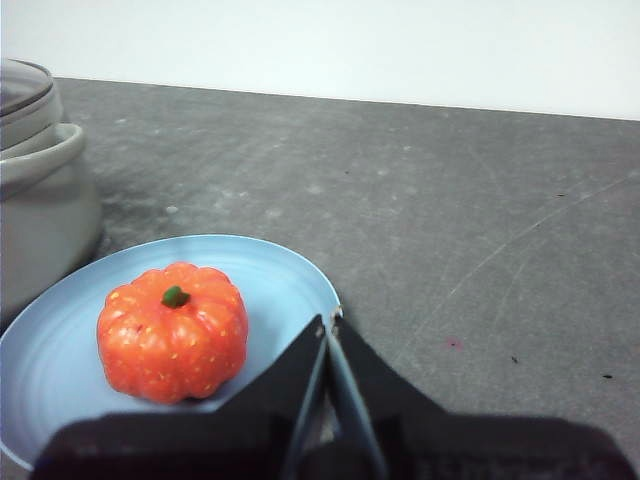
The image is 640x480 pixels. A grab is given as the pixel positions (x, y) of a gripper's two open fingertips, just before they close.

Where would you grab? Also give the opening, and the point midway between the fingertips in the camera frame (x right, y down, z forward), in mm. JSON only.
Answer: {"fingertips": [[88, 356], [253, 307]], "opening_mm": 90, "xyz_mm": [-86, 52, 255]}

